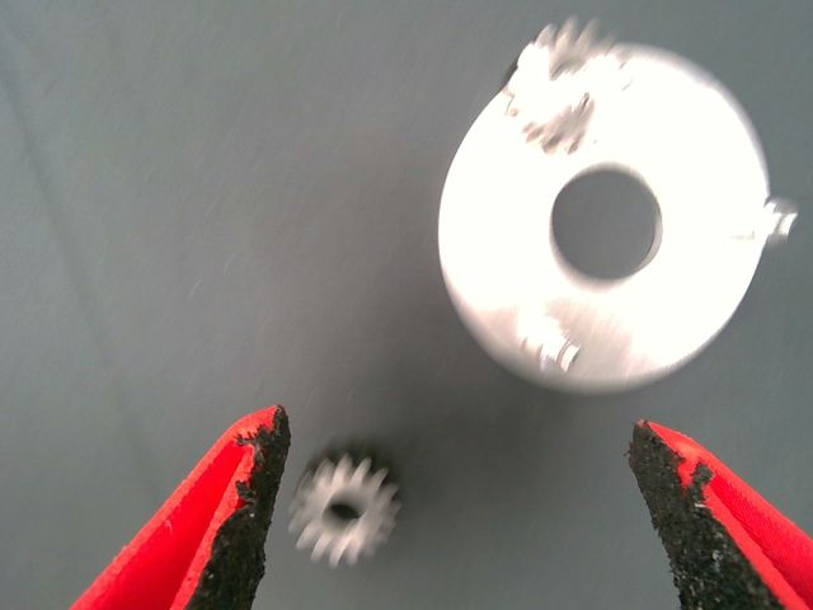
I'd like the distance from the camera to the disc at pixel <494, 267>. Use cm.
20.2
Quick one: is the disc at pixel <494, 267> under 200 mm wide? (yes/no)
yes
